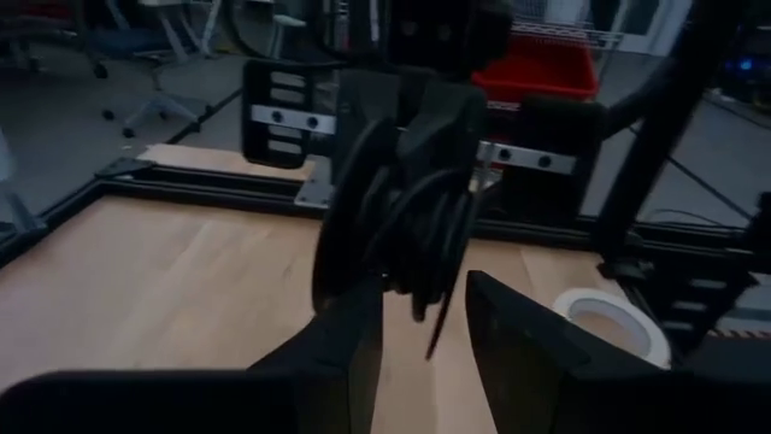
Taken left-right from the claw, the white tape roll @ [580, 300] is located 0.212 meters right.
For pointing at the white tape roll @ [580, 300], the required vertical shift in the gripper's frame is down.
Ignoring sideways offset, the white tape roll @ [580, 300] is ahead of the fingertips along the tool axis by 0.295 meters.
